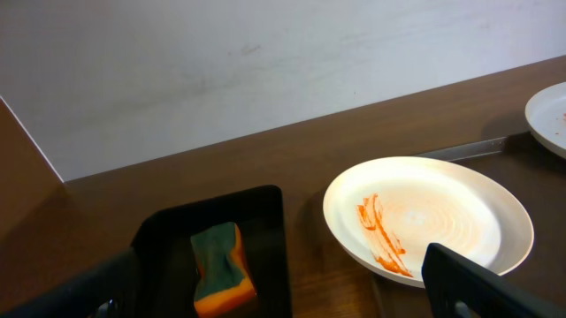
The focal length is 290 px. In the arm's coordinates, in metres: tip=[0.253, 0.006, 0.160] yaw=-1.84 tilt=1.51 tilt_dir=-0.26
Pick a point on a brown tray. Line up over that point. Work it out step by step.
Brown tray: at (511, 159)
Spot straight below the gripper: below the image
Offset right in the image: about 0.253 m
Offset up in the image: about 0.244 m
Image right, in the arm's axes = (cos(yaw), sin(yaw)) = (cos(-1.84), sin(-1.84)) = (-0.266, -0.964)
Image up, in the arm's axes = (-sin(yaw), cos(yaw)) = (0.964, -0.266)
Move = offset right * image right + offset up * image up = 0.253 * (-0.266, -0.964) + 0.244 * (0.964, -0.266) = (0.168, -0.309) m
New position = tip + move = (0.253, 0.006) + (0.168, -0.309) = (0.421, -0.303) m
Length of the move = sqrt(0.168^2 + (-0.309)^2) = 0.352 m
Lined up to begin with (within 0.02 m)? 0.352 >= 0.02, so no
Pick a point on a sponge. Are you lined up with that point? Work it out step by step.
Sponge: at (225, 291)
Spot straight below the gripper: below the image
Offset right in the image: about -0.093 m
Offset up in the image: about 0.106 m
Image right, in the arm's axes = (cos(yaw), sin(yaw)) = (cos(-1.84), sin(-1.84)) = (-0.266, -0.964)
Image up, in the arm's axes = (-sin(yaw), cos(yaw)) = (0.964, -0.266)
Move = offset right * image right + offset up * image up = -0.093 * (-0.266, -0.964) + 0.106 * (0.964, -0.266) = (0.127, 0.061) m
New position = tip + move = (0.253, 0.006) + (0.127, 0.061) = (0.380, 0.067) m
Length of the move = sqrt(0.127^2 + 0.061^2) = 0.141 m
Lined up (within 0.02 m)? 0.141 >= 0.02, so no
